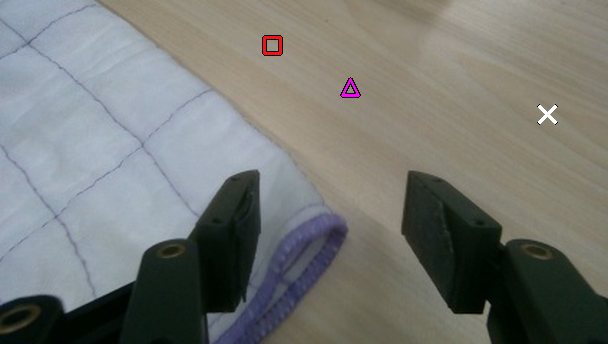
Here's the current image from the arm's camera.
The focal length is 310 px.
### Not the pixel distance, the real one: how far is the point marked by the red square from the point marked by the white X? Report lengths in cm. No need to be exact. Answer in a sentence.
The segment joining the point marked by the red square and the point marked by the white X has a length of 14 cm.

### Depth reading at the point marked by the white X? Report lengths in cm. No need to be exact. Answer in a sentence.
In this image, the depth of the point marked by the white X is roughly 15 cm.

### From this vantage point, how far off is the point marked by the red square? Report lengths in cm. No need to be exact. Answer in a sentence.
From where the picture was taken, the point marked by the red square is about 17 cm away.

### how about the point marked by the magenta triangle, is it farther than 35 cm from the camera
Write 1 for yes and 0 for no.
0

